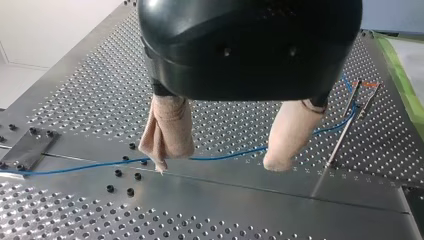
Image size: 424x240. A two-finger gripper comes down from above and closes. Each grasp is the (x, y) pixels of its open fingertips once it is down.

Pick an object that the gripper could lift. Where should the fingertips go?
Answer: [[340, 97], [380, 106]]

